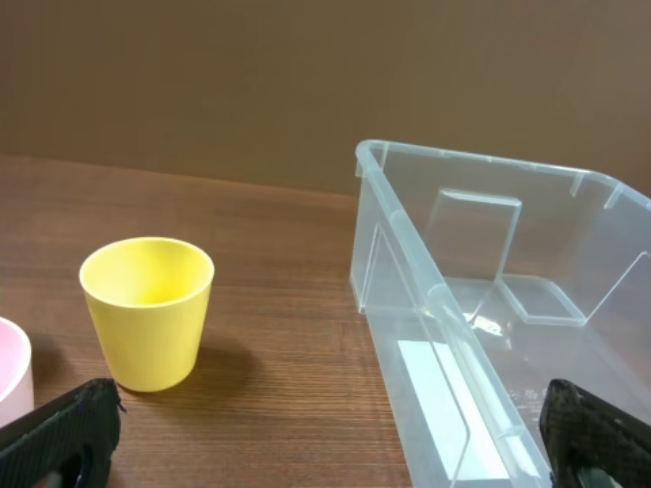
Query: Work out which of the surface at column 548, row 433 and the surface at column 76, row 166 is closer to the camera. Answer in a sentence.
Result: Comparing how far the surface at column 548, row 433 and the surface at column 76, row 166 are from the camera, the nearer is the surface at column 548, row 433.
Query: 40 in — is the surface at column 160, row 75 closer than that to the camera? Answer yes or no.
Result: Yes.
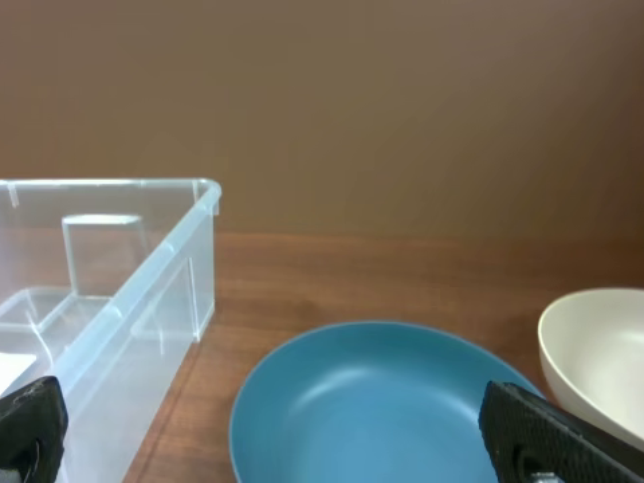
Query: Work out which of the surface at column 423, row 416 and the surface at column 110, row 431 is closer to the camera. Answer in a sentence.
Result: Comparing how far the surface at column 423, row 416 and the surface at column 110, row 431 are from the camera, the nearer is the surface at column 110, row 431.
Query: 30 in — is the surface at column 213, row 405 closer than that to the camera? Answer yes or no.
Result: Yes.
